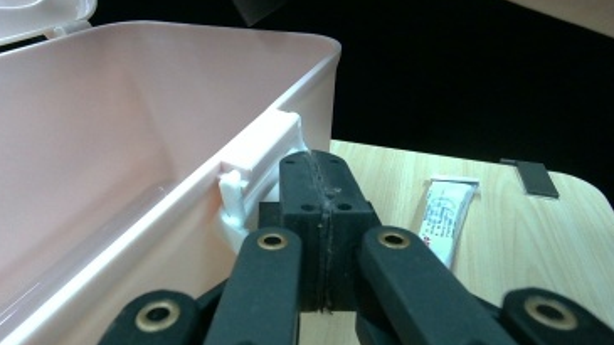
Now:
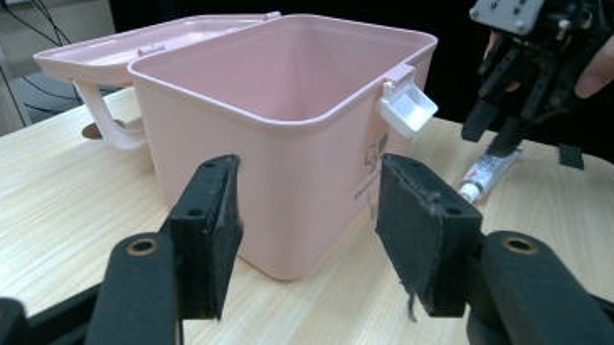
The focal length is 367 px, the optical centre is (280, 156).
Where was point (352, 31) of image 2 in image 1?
[209, 44]
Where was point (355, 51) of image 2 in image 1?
[221, 75]
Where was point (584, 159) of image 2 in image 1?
[553, 180]
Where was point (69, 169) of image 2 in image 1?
out of view
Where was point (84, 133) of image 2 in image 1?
out of view
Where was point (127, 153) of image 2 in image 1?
out of view
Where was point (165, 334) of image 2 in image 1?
on the gripper
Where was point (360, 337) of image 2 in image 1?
out of view
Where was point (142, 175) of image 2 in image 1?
out of view
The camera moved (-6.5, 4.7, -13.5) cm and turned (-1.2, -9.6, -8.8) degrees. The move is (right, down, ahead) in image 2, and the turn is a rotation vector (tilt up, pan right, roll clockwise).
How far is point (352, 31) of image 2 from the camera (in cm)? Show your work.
Same point in image 1: (209, 44)
Lens distortion: small
Without the rotation = (209, 44) rotated by (1.2, 9.6, 8.8) degrees = (289, 32)
Parallax in x = 289 − 352 = -63 px
Pixels from centre = 289 − 280 = 9 px
Depth = (focal length × move right − pixels from centre × move ahead) / parallax = (367 × (-6.5) − 9 × (-13.5)) / (-63) = (-2385.5 − (-121.5)) / (-63) = -2264 / (-63) = 35.9 cm
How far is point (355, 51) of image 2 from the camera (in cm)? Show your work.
Same point in image 1: (221, 75)
Lens distortion: small
Without the rotation = (221, 75) rotated by (1.2, 9.6, 8.8) degrees = (296, 64)
Parallax in x = 296 − 355 = -59 px
Pixels from centre = 296 − 280 = 16 px
Depth = (focal length × move right − pixels from centre × move ahead) / parallax = (367 × (-6.5) − 16 × (-13.5)) / (-59) = (-2385.5 − (-216)) / (-59) = -2169.5 / (-59) = 36.8 cm
